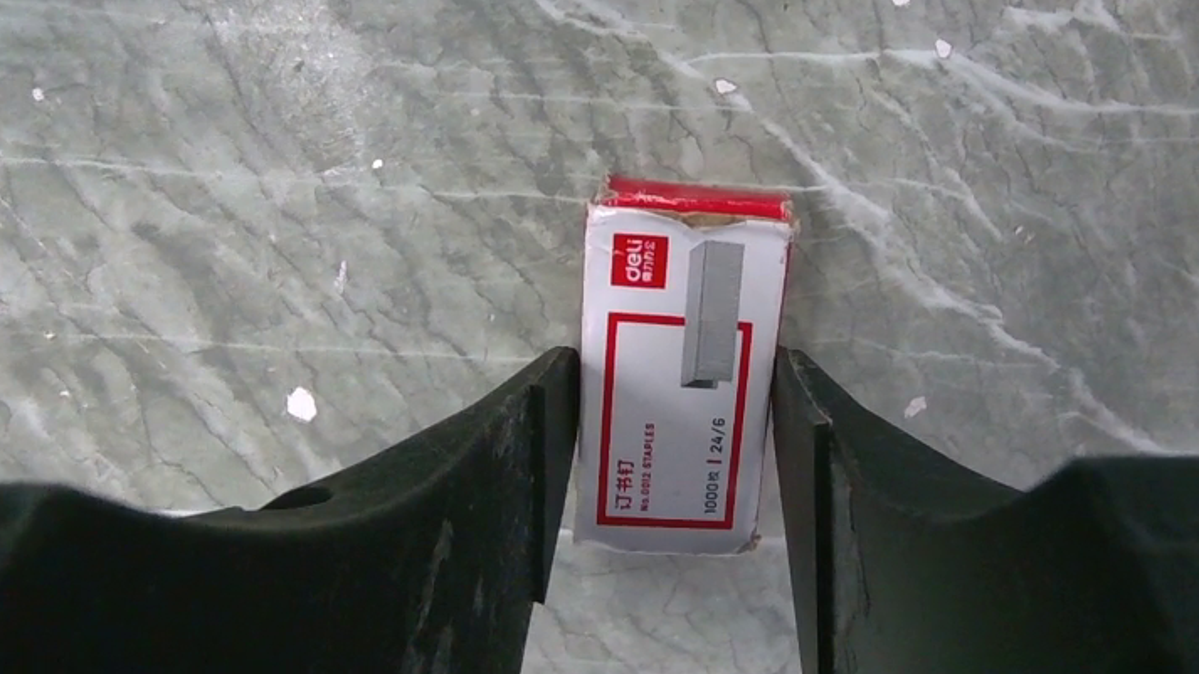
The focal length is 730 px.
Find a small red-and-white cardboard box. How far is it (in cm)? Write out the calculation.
Location: (686, 242)
Edges: (658, 551), (694, 185)
Span in the image = √((694 - 658)² + (551 - 185)²) = 368 px
Physical span ≈ 7.3 cm
Depth = focal length × physical span / span in the image = 730 × 7.3 / 368 = 14.5 cm
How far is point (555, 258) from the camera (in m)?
0.15
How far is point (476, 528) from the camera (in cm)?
8.6
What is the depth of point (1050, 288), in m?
0.15
